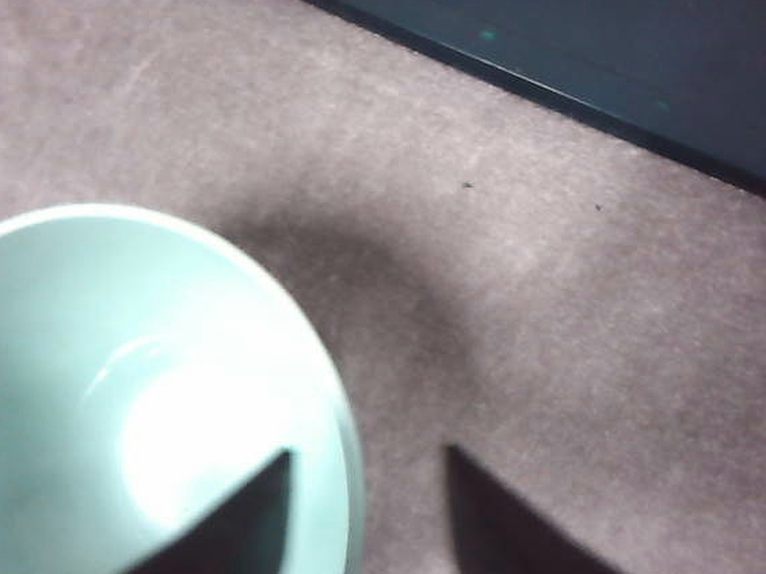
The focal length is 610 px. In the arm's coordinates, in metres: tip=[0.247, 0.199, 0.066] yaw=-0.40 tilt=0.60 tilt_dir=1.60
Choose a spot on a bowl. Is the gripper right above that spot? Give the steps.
Bowl: pixel (84, 444)
Spot straight below the gripper: (370, 466)
Gap right in the image ≈ -0.092 m
Gap up in the image ≈ 0.002 m
Image right, in the arm's axes = (cos(yaw), sin(yaw)) = (cos(-0.40), sin(-0.40)) = (0.921, -0.389)
Image up, in the arm's axes = (-sin(yaw), cos(yaw)) = (0.389, 0.921)
Move = gap right × image right + gap up × image up = -0.092 × (0.921, -0.389) + 0.002 × (0.389, 0.921) = (-0.084, 0.038) m
Target = tip + move = (0.247, 0.199) + (-0.084, 0.038) = (0.163, 0.237) m
Length of the move = √((-0.084)² + 0.038²) = 0.092 m
Lined up (within 0.02 m)? 0.092 ≥ 0.02, so no
